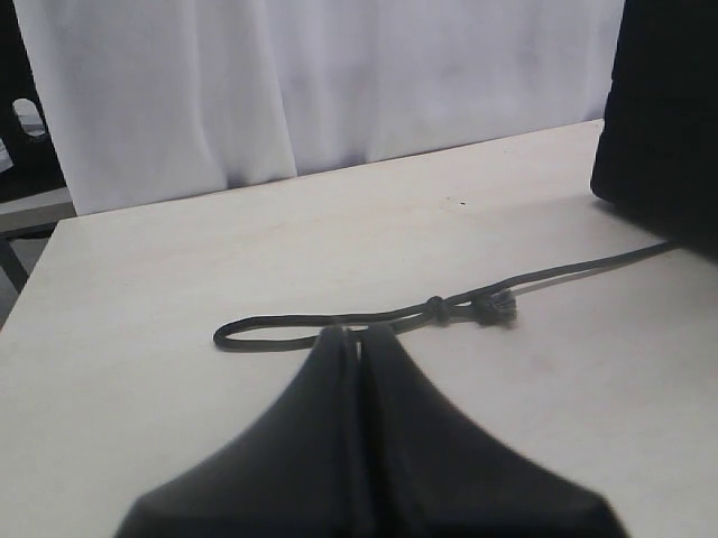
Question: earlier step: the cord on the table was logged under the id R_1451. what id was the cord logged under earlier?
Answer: R_1451

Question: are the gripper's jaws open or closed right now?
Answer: the gripper looks closed, with its jaws pressed together.

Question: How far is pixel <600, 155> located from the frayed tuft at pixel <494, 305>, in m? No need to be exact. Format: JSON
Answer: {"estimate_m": 0.20}

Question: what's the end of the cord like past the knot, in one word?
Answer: frayed

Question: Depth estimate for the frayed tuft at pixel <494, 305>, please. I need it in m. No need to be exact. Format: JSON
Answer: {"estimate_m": 0.41}

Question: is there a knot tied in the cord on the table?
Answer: yes, the dark cord has a knot in it.

